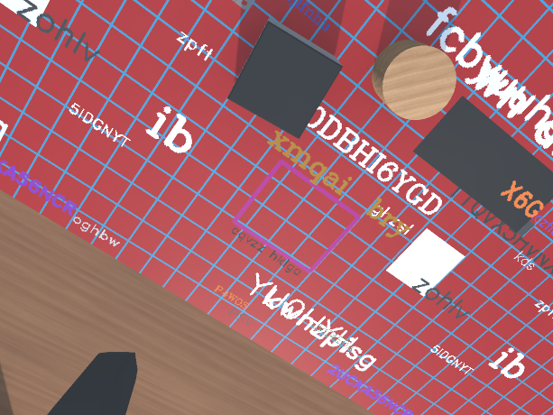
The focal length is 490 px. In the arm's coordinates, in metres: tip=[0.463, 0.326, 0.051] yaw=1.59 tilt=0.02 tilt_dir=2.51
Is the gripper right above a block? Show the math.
Block: at (285, 78)
Spot straight below the gripper: (331, 153)
Error right in the picture ≈ -0.020 m
Error up in the picture ≈ 0.036 m
Picture right, in the arm's axes = (cos(yaw), sin(yaw)) = (cos(1.59), sin(1.59)) = (-0.019, 1.000)
Picture up, in the arm's axes = (-sin(yaw), cos(yaw)) = (-1.000, -0.019)
Move = error right · picture right + error up · picture up = -0.020 · (-0.019, 1.000) + 0.036 · (-1.000, -0.019) = (-0.036, -0.021) m
New position = tip + move = (0.463, 0.326) + (-0.036, -0.021) = (0.427, 0.305) m
Length of the move = √((-0.036)² + (-0.021)²) = 0.042 m
Lined up (within 0.02 m)? 0.042 ≥ 0.02, so no
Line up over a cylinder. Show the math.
Cylinder: at (414, 78)
Spot straight below the gripper: (331, 153)
Error right in the picture ≈ 0.027 m
Error up in the picture ≈ 0.035 m
Picture right, in the arm's axes = (cos(yaw), sin(yaw)) = (cos(1.59), sin(1.59)) = (-0.019, 1.000)
Picture up, in the arm's axes = (-sin(yaw), cos(yaw)) = (-1.000, -0.019)
Move = error right · picture right + error up · picture up = 0.027 · (-0.019, 1.000) + 0.035 · (-1.000, -0.019) = (-0.036, 0.026) m
New position = tip + move = (0.463, 0.326) + (-0.036, 0.026) = (0.427, 0.352) m
Length of the move = √((-0.036)² + 0.026²) = 0.044 m
Lined up to begin with (within 0.02 m)? 0.044 ≥ 0.02, so no
